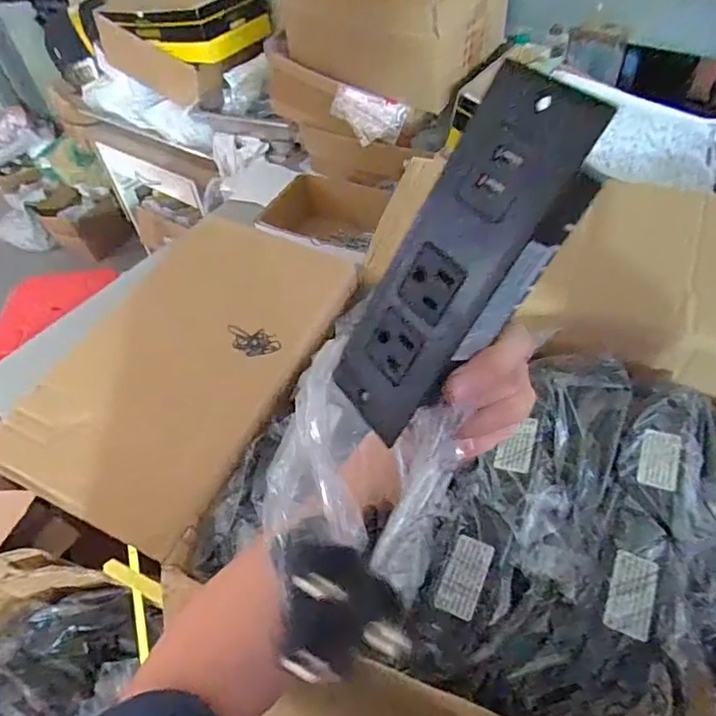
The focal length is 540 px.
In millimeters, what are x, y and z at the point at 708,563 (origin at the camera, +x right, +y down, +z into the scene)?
(241, 141, 369)

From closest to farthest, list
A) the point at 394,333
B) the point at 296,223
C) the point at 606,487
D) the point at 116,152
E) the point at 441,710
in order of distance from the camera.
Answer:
1. the point at 394,333
2. the point at 441,710
3. the point at 606,487
4. the point at 296,223
5. the point at 116,152

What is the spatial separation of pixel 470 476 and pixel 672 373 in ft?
0.84

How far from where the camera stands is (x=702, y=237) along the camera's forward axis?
547 millimetres

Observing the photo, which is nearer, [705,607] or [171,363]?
[705,607]

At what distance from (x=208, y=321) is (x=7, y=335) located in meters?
1.16

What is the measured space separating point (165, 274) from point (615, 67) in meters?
0.89

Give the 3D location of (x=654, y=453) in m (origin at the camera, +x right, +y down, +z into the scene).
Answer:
(0.261, 0.084, 0.472)

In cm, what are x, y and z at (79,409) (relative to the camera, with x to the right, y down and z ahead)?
(-24.3, 4.5, 47.0)

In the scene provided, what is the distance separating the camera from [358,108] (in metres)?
0.92

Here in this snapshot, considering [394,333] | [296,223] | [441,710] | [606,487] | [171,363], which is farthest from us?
[296,223]

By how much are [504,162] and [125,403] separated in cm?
39.8

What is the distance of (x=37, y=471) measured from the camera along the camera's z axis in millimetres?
425

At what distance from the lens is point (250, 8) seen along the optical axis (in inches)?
48.67

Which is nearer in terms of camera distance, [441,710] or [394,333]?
[394,333]

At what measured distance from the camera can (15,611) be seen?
676 millimetres

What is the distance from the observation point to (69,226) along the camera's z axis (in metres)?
2.19

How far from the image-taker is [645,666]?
0.37 meters

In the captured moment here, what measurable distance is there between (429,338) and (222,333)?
339mm

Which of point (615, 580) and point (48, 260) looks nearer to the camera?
point (615, 580)

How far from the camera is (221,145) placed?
1257 mm

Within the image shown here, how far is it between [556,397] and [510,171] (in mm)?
345

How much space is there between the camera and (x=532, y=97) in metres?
0.20
